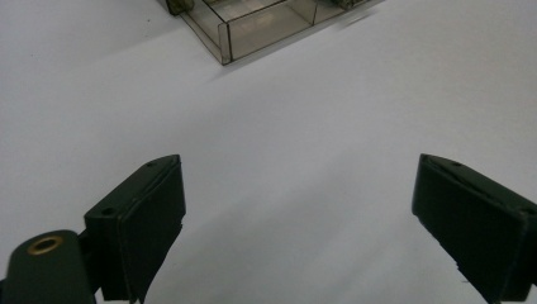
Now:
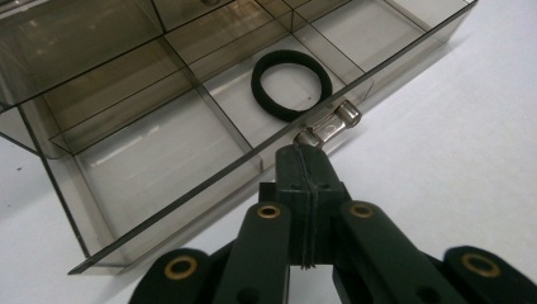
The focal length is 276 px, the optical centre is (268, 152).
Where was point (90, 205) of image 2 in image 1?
[199, 39]
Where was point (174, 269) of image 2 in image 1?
on the gripper
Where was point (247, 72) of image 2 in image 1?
out of view
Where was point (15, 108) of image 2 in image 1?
out of view
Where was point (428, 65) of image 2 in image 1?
out of view
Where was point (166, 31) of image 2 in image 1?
out of view
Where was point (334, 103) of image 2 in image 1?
out of view
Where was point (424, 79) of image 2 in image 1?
out of view
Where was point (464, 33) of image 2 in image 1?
out of view
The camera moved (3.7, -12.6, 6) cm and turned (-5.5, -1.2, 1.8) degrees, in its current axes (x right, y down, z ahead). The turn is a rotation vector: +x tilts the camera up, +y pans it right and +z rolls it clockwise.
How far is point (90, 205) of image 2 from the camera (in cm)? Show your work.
In image 1: (199, 39)
Lens distortion: small
Without the rotation = (199, 39) rotated by (5.5, 1.2, -1.8) degrees = (198, 10)
Parallax in y = 10 - 205 = -195 px
Pixels from centre = 10 - 152 = -142 px
Depth = (focal length × move down - pixels from centre × move ahead) / parallax = (276 × (-12.6) - (-142) × 6) / (-195) = (-3477.6 - (-852)) / (-195) = -2625.6 / (-195) = 13.5 cm
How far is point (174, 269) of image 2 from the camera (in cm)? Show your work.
In image 1: it moves with the camera, so can't triangulate
Estimated depth ≈ 5.6 cm
